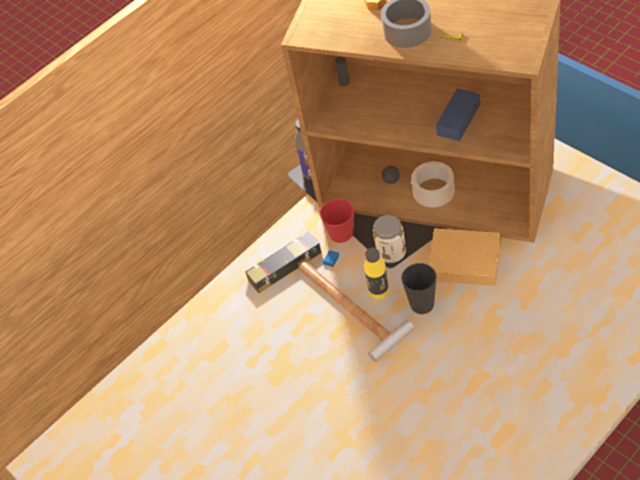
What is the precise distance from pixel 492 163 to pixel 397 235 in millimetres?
342

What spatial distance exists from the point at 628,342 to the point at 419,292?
1.419ft

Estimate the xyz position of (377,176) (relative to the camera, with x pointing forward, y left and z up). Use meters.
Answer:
(2.514, -0.135, 0.149)

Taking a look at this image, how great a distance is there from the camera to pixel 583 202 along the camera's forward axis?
2.397 metres

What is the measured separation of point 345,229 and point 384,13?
0.534m

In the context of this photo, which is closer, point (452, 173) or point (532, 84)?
point (532, 84)

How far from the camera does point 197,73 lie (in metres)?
2.516

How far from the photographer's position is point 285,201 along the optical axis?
3054 mm

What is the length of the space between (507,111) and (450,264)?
34.6 cm

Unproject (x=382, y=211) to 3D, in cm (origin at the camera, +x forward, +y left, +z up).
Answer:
(244.8, -14.3, 6.5)

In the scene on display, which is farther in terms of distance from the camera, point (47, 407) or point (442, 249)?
point (47, 407)

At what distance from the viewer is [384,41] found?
2065mm

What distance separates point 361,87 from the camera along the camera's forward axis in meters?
2.350

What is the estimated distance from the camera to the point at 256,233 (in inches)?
119.10

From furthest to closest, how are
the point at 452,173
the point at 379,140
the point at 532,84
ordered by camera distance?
the point at 452,173, the point at 379,140, the point at 532,84

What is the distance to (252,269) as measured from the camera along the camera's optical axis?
2.369m

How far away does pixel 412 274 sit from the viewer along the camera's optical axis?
225.4 centimetres
